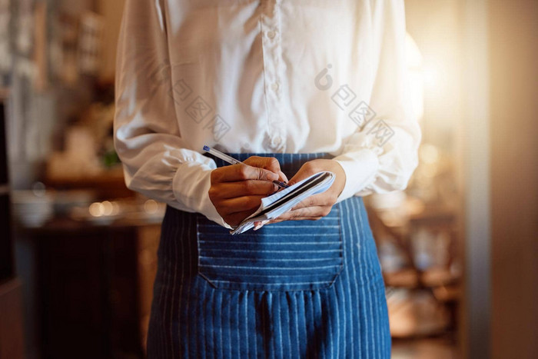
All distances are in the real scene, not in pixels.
1. If I drew a straight line from pixel (x=302, y=301) to pixel (x=358, y=102), how long would it be?
0.330 m
2. What depth does the camera see pixel (x=302, y=301) at?
1.132 m
3. Tell me the distance from the viewpoint to the pen located at (x=235, y=162).
1.092 m
4. From this vantage point, how far off is the apron pocket?
1.142 m
5. Along the viewing direction, how far away is the notepad?
0.971 m
6. how far between the pen located at (x=235, y=162) and the notepad located at (x=287, y=199)
0.149 m
